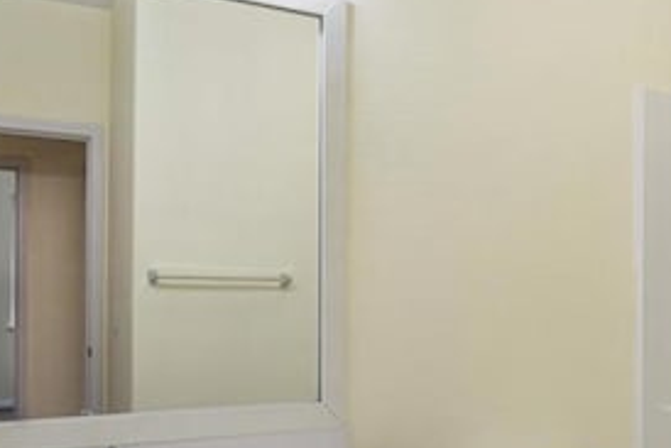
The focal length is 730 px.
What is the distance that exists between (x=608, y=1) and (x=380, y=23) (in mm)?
855

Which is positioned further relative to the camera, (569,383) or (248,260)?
(569,383)

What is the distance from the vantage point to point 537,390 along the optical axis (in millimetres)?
2104

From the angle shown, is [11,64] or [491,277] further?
[491,277]

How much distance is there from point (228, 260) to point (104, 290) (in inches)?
11.6

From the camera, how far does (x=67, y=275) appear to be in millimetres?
1610

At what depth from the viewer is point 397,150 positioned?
1955 mm

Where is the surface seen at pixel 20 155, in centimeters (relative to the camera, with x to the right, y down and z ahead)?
(-66, -14, 158)

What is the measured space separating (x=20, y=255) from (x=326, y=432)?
32.0 inches

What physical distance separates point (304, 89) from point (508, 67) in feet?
2.15

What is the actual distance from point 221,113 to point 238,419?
73 centimetres

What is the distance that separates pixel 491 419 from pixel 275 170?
0.93 metres

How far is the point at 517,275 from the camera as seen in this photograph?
210 centimetres

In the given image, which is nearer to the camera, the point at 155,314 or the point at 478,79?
the point at 155,314

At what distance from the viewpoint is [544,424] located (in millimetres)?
2105

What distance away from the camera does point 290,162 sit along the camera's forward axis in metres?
1.83

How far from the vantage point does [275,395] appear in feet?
5.71

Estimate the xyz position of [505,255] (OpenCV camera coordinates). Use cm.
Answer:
(49, 10, 209)

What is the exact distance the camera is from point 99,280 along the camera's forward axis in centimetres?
164

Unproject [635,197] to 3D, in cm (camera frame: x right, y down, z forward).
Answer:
(96, -8, 233)

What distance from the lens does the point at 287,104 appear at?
1.84 meters
